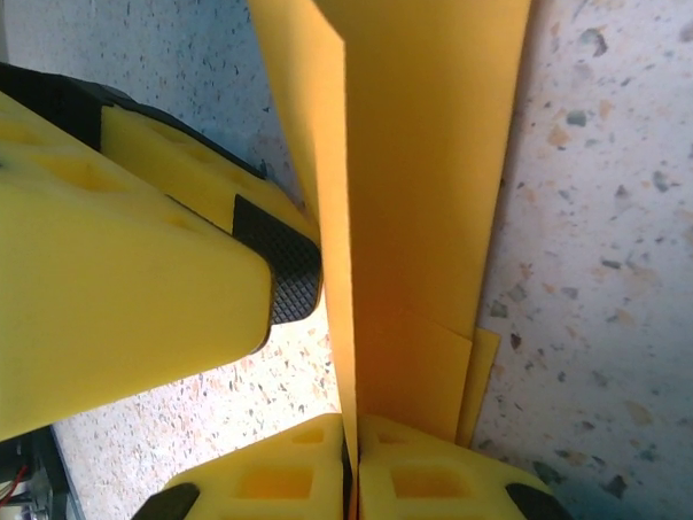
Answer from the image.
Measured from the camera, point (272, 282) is seven centimetres away.
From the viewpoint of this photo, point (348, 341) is seven centimetres away.
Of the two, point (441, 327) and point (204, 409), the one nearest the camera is point (441, 327).
